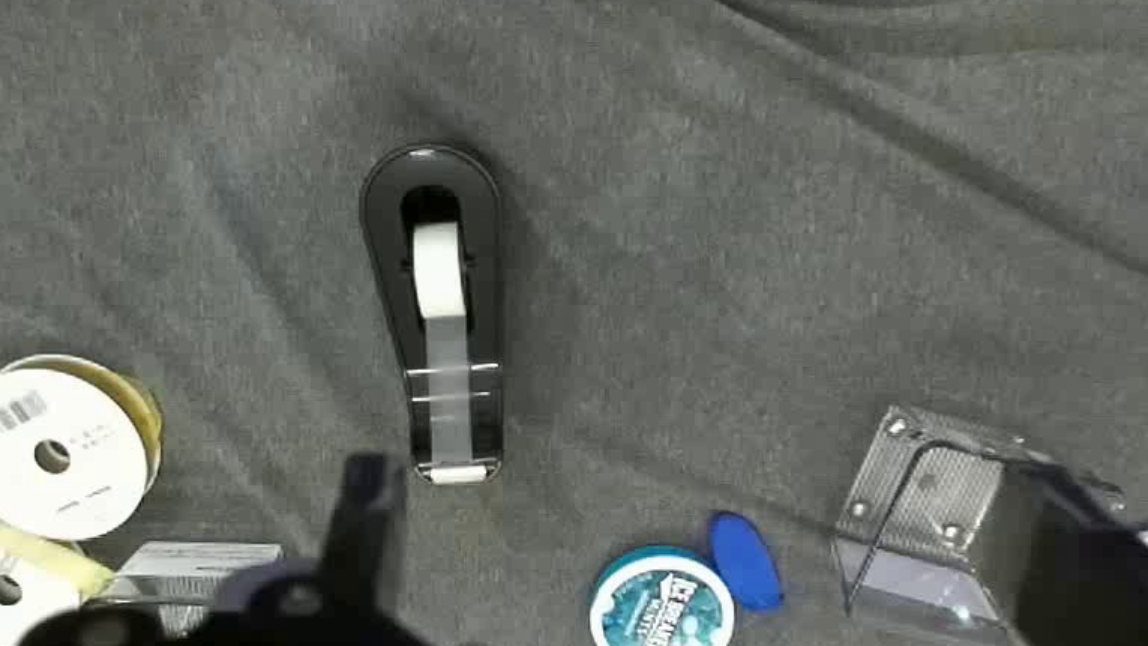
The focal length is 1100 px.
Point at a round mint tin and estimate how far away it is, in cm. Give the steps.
Location: (665, 612)
Endpoints: (589, 612), (736, 612)
Span in the image = 736 − 589 = 147 px
Real span ≈ 8.0 cm
Depth = focal length × real span ÷ span in the image = 1100 × 8.0 ÷ 147 = 59.9 cm
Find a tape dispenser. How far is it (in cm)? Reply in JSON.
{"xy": [444, 317], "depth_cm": 51.0}
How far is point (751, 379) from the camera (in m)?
0.573
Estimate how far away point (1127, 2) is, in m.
0.493
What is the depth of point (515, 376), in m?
0.574
